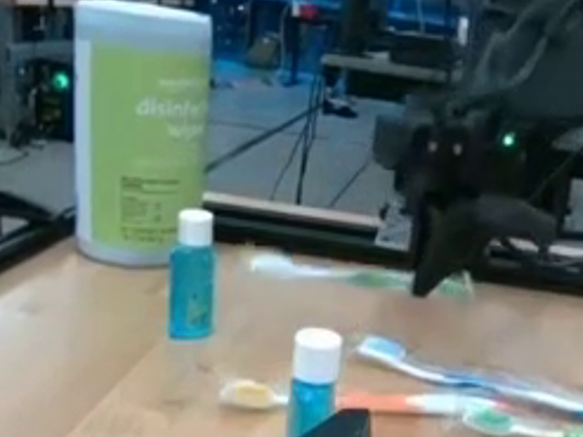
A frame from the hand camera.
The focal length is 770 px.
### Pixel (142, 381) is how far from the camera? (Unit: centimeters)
Around 50.4 cm.

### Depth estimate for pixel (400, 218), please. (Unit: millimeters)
Around 827 mm.

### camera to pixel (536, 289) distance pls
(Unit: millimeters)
Around 716 mm.

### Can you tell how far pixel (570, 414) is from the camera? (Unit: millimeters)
Around 484 mm.

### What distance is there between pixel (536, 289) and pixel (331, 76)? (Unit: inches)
Around 31.2 in.

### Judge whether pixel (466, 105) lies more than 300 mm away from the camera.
Yes.

